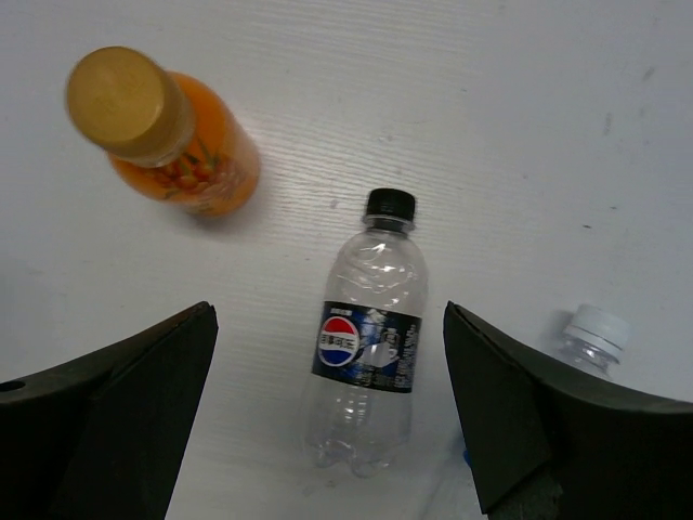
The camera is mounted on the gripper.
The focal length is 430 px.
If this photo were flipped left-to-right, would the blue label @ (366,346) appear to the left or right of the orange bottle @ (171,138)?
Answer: Left.
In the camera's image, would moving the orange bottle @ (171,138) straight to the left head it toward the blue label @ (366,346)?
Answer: No.
